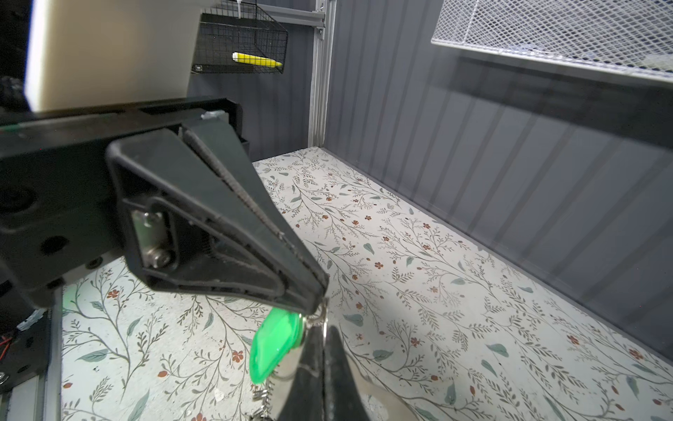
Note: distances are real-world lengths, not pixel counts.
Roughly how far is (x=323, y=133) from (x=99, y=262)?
2.855 ft

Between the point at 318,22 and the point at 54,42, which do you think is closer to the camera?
the point at 54,42

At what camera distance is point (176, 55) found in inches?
3.74

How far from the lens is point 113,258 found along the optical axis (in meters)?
0.11

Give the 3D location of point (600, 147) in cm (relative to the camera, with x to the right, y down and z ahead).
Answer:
(45.8, -8.9, 39.1)

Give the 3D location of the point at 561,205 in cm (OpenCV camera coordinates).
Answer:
(45.4, 0.1, 45.0)

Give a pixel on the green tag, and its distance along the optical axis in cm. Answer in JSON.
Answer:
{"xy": [272, 350], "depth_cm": 9.8}

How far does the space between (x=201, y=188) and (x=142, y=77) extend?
0.169 ft

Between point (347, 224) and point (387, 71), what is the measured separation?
0.41m

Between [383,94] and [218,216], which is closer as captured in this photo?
[218,216]

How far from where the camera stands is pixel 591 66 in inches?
11.58

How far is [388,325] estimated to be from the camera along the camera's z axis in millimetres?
383

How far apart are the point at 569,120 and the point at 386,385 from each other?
50.8 centimetres

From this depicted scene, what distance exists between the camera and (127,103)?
93 mm

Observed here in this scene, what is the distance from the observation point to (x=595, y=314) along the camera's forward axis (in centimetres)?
45.6

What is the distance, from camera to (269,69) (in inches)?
22.15

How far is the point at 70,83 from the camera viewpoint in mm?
76

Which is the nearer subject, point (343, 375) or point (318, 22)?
point (343, 375)

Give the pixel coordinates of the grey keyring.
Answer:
(315, 321)
